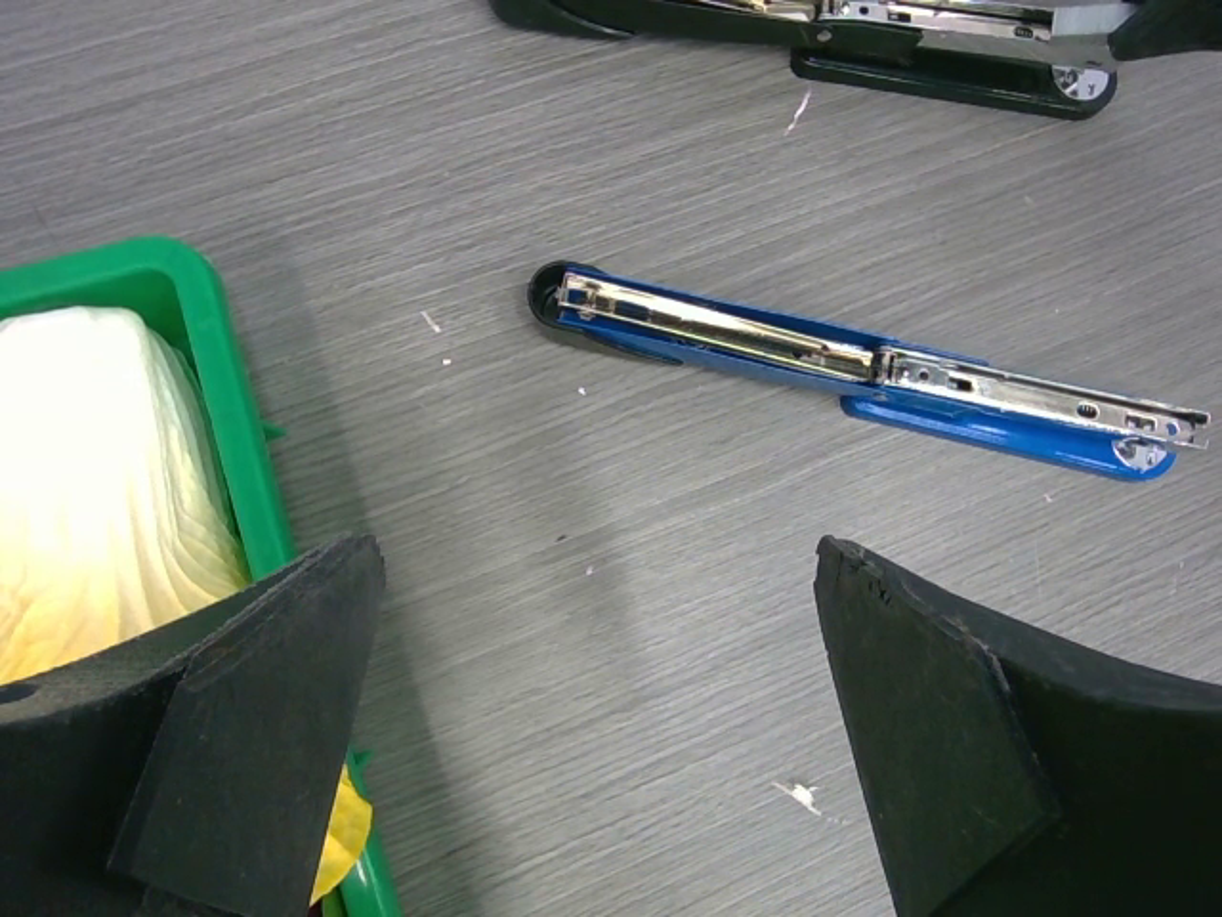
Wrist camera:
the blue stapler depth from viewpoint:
297 mm
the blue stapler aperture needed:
34 mm
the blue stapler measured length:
280 mm
